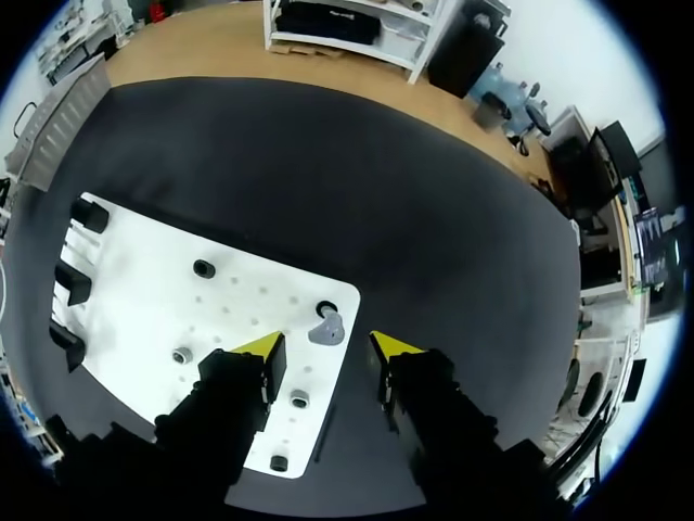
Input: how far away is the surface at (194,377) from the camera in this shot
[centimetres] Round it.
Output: Somewhere near 12 centimetres.
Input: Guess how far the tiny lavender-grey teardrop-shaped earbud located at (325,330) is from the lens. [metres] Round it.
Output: Maybe 0.11 metres.
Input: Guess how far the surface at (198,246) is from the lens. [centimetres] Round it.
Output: 14 centimetres, roughly.
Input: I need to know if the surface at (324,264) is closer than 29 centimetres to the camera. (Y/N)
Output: Y
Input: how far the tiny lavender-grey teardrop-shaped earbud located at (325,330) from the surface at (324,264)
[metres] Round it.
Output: Best guess: 0.06 metres.
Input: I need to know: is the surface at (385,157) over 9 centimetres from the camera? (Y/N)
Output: Y
